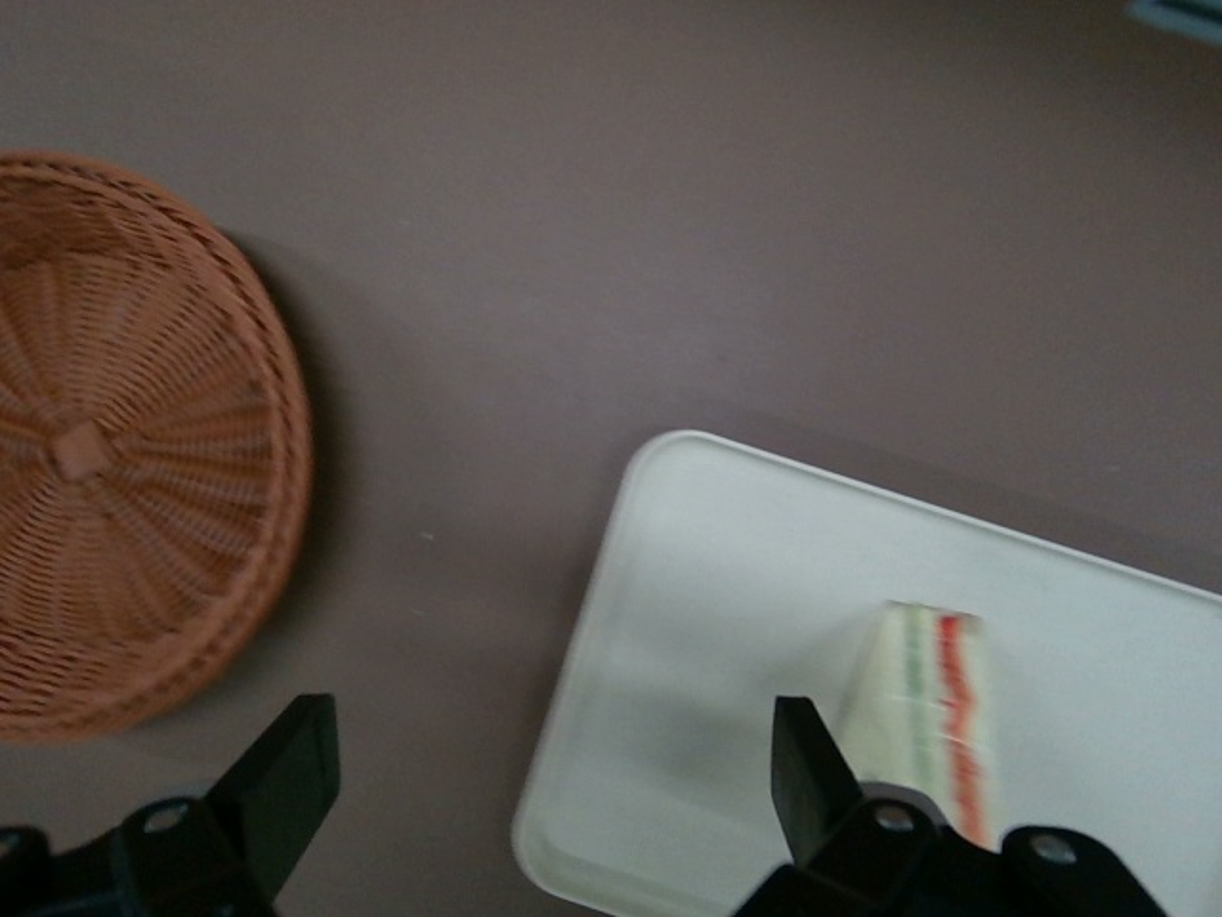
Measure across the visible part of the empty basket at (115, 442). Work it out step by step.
Physical size ≈ 26.0 cm
Edges: (157, 188), (157, 715)
Apparent size = 715 − 188 = 527 px
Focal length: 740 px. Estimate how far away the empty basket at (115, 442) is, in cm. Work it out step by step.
Depth = focal length × physical size ÷ apparent size = 740 × 26.0 ÷ 527 = 36.5 cm
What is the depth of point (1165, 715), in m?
0.39
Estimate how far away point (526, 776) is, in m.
0.41
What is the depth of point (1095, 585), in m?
0.39
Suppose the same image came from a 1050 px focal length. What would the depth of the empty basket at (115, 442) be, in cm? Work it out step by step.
Depth = focal length × physical size ÷ apparent size = 1050 × 26.0 ÷ 527 = 51.8 cm
